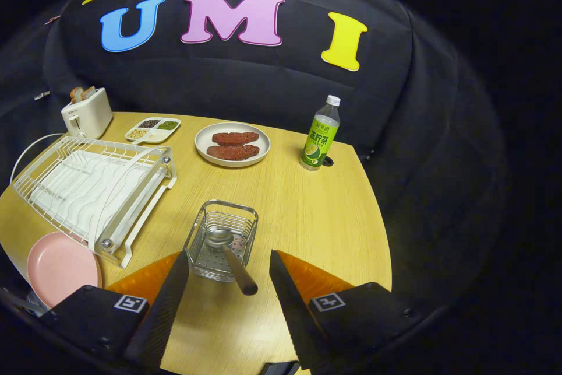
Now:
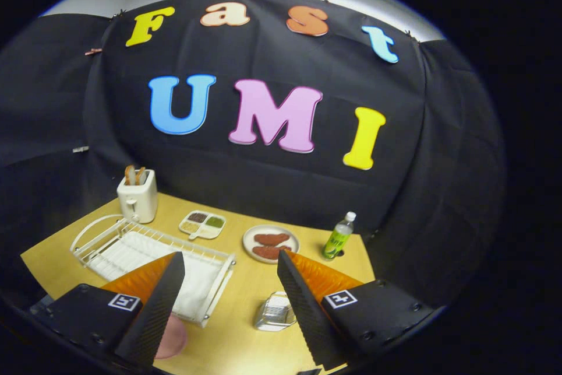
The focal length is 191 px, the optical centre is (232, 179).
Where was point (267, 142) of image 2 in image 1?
[225, 37]
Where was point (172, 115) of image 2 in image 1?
[122, 35]
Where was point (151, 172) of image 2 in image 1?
[100, 90]
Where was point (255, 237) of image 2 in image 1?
[214, 136]
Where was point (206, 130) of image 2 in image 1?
[156, 39]
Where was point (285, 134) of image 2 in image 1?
[244, 29]
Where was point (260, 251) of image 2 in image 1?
[216, 150]
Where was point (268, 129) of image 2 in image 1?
[224, 26]
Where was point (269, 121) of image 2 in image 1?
[224, 20]
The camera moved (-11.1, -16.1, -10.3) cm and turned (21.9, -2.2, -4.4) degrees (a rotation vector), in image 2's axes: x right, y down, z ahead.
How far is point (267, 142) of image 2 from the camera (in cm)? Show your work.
Match in image 1: (225, 37)
Lens distortion: too large to triangulate
Depth ≈ 74.9 cm
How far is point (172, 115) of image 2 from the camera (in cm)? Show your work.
Match in image 1: (122, 35)
Lens distortion: too large to triangulate
Depth ≈ 78.5 cm
